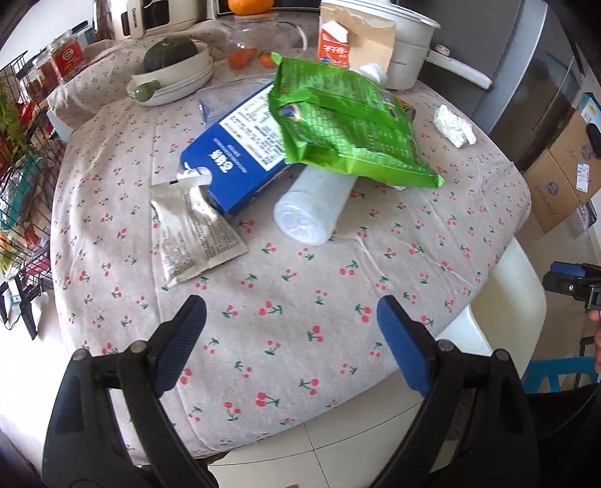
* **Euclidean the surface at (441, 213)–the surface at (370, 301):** 14.7 centimetres
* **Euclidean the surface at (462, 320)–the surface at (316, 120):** 30.7 centimetres
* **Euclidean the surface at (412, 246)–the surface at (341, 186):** 9.8 centimetres
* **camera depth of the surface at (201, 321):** 10.3 centimetres
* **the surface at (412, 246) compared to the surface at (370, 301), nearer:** the surface at (370, 301)
